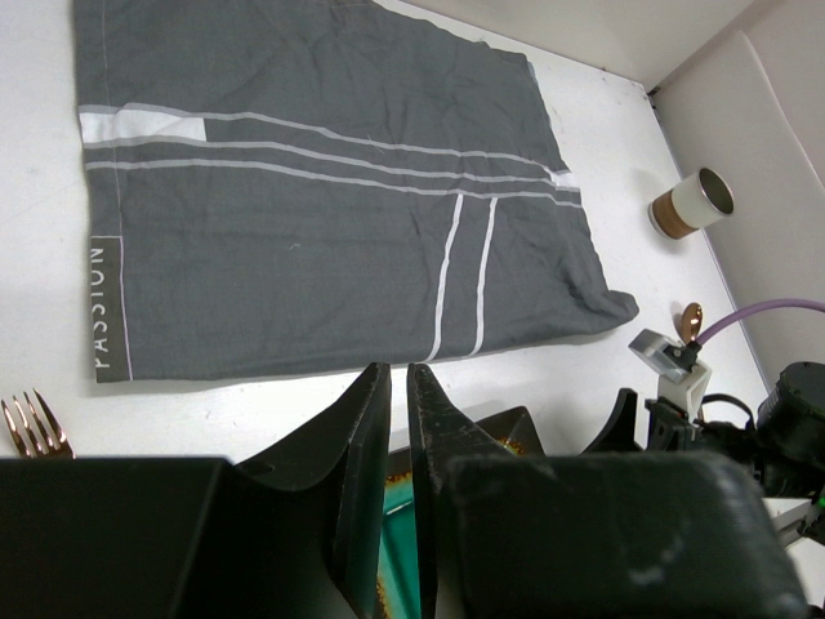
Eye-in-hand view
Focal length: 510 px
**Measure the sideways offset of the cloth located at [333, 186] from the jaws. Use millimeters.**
I'd say 67 millimeters left.

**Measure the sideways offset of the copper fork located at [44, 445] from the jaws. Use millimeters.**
I'd say 212 millimeters left.

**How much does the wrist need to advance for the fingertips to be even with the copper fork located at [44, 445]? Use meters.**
The copper fork located at [44, 445]: 0.045 meters.

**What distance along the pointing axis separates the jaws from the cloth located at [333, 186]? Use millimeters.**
294 millimeters forward.

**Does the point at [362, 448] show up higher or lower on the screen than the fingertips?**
In the picture, the point at [362, 448] appears lower than the fingertips.

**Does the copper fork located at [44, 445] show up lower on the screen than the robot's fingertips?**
Yes.

